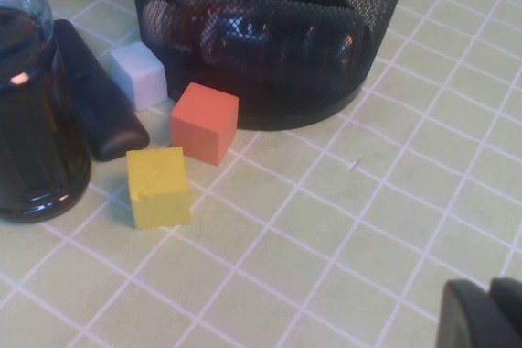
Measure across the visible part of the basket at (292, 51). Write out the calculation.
Actual size ≈ 16.1 cm
Endpoints: (161, 59), (373, 59)
Size in the image = 373 − 161 = 212 px
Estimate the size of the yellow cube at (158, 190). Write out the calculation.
Actual size ≈ 4.9 cm
Endpoints: (154, 149), (163, 225)
Size in the image = √((163 − 154)² + (225 − 149)²) = 77 px
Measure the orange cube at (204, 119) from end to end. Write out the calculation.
Actual size ≈ 4.9 cm
Endpoints: (191, 157), (215, 90)
Size in the image = √((215 − 191)² + (157 − 90)²) = 71 px
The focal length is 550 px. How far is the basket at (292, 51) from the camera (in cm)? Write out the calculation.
Distance = focal length × actual size ÷ size in the image = 550 × 16.1 ÷ 212 = 41.8 cm
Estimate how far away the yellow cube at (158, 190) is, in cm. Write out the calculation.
Distance = focal length × actual size ÷ size in the image = 550 × 4.9 ÷ 77 = 35.0 cm
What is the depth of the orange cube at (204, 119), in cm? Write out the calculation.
Distance = focal length × actual size ÷ size in the image = 550 × 4.9 ÷ 71 = 38.0 cm
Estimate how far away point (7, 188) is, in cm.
32.4
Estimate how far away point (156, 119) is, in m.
0.414
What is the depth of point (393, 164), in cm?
41.2
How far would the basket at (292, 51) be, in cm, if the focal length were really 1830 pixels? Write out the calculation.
Distance = focal length × actual size ÷ size in the image = 1830 × 16.1 ÷ 212 = 139.0 cm
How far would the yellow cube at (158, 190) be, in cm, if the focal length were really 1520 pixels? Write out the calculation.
Distance = focal length × actual size ÷ size in the image = 1520 × 4.9 ÷ 77 = 96.7 cm
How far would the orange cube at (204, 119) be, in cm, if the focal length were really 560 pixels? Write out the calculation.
Distance = focal length × actual size ÷ size in the image = 560 × 4.9 ÷ 71 = 38.6 cm
